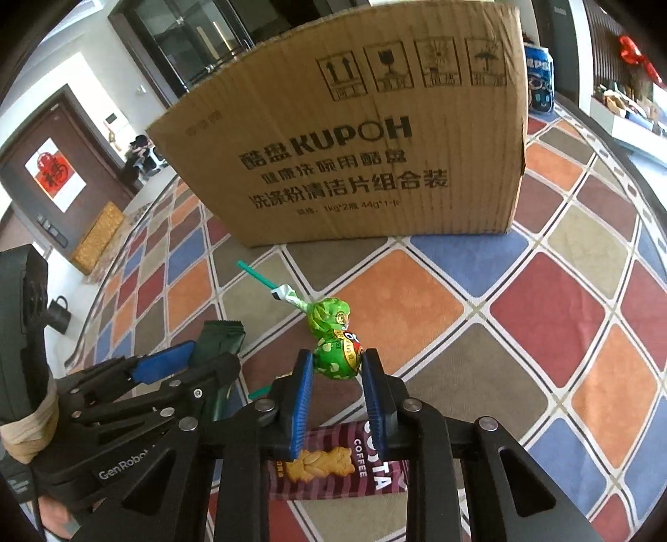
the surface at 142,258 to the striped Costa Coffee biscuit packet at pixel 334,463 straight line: 44.6 cm
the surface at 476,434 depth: 6.1 cm
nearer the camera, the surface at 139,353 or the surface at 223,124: the surface at 223,124
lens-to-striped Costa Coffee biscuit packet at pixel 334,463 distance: 10.8 cm
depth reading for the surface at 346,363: 10.8 cm
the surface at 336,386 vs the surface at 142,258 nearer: the surface at 336,386
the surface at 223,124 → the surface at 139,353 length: 25.6 cm
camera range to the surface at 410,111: 9.4 cm
